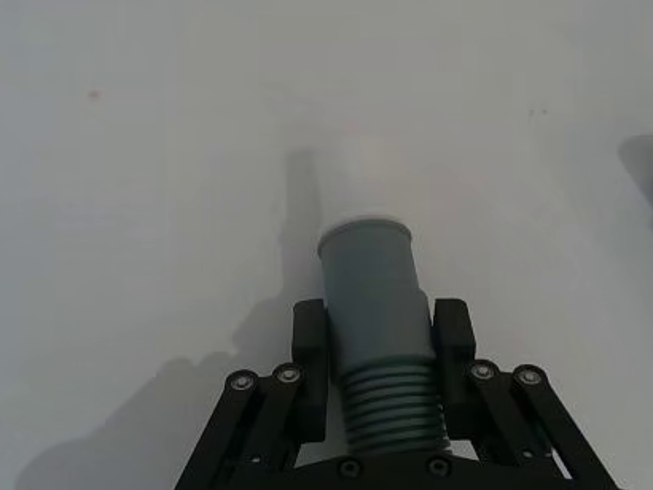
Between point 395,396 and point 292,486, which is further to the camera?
point 395,396

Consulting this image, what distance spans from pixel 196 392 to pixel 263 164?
6.5cm

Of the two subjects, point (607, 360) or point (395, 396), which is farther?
point (607, 360)

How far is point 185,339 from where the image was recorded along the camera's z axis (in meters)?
0.16

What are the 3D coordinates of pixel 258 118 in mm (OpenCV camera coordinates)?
(-19, -37, 183)

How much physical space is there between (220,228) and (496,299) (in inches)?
3.21

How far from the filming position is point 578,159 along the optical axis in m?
0.20

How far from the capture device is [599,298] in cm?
18.7

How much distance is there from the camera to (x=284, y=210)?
17.6 centimetres

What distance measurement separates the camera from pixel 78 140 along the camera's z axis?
0.553ft

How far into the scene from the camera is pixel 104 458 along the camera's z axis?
14.7cm

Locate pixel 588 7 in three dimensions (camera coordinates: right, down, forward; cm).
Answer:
(9.7, -8.8, 22.7)

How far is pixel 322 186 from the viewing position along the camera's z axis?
182mm

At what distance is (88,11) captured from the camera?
182 millimetres

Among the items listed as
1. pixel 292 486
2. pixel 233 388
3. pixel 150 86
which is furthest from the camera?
pixel 150 86

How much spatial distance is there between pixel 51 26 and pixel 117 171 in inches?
1.85

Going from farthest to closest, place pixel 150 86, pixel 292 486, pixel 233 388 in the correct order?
1. pixel 150 86
2. pixel 233 388
3. pixel 292 486

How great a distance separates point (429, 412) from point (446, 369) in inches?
0.43

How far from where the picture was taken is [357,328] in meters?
0.15

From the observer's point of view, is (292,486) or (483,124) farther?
(483,124)

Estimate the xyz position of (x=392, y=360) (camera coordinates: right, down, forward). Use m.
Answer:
(0.016, 0.027, 0.148)

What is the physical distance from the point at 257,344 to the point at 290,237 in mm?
31
